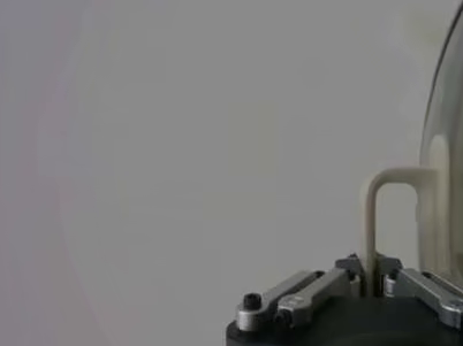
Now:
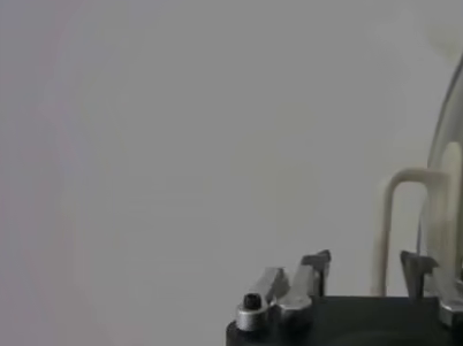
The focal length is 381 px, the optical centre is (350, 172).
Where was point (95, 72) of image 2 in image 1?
[69, 104]
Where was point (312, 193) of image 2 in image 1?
[309, 202]
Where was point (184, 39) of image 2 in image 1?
[158, 58]
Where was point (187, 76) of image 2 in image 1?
[164, 96]
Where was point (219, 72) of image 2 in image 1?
[197, 88]
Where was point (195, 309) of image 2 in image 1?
[202, 338]
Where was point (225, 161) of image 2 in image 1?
[214, 180]
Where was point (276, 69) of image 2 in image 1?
[257, 77]
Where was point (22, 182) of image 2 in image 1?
[6, 227]
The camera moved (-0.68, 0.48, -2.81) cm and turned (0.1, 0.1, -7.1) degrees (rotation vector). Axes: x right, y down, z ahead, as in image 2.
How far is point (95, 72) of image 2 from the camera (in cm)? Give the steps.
Same point in image 1: (69, 104)
Lens distortion: small
Corrected for the turn = (69, 104) rotated by (-0.1, -0.1, 7.1) degrees = (79, 70)
Shift in x = 79 - 95 = -16 px
Pixels from centre = 79 - 350 = -271 px
Depth = (focal length * move right - pixels from centre * move ahead) / shift = (381 * (-0.68) - (-271) * (-2.81)) / (-16) = (-259.08 - 761.51) / (-16) = -1020.59 / (-16) = 63.8 cm
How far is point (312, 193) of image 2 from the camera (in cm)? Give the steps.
Same point in image 1: (309, 202)
Lens distortion: small
Corrected for the turn = (309, 202) rotated by (-0.1, -0.1, 7.1) degrees = (305, 197)
Shift in x = 305 - 312 = -7 px, too small to triangulate
Depth ~ 56.6 cm
